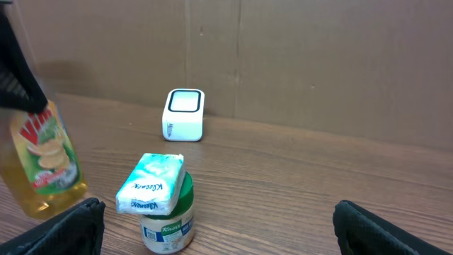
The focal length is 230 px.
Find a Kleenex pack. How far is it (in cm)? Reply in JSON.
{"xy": [148, 193], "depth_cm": 21.1}
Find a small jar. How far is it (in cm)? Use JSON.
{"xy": [167, 229], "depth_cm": 25.0}
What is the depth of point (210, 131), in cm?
58.1
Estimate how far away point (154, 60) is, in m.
0.671
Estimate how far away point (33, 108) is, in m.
0.197
